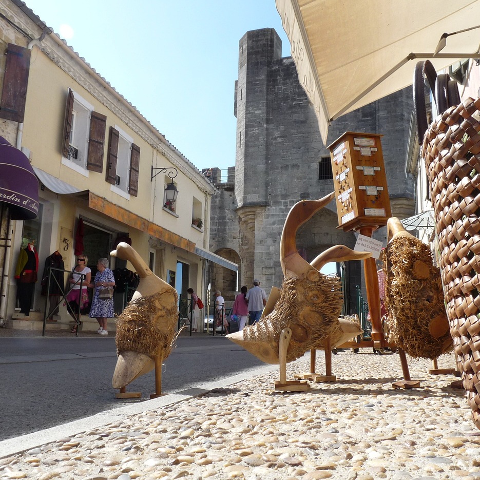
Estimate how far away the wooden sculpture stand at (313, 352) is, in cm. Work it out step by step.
Edges: (327, 338), (326, 381)
Actual span ≈ 28.3 cm
Apparent span = √((327 − 326)² + (381 − 338)²) = 43 px
Focal length ≈ 510 px
Depth = focal length × actual span ÷ apparent span = 510 × 28.3 ÷ 43 = 335.7 cm
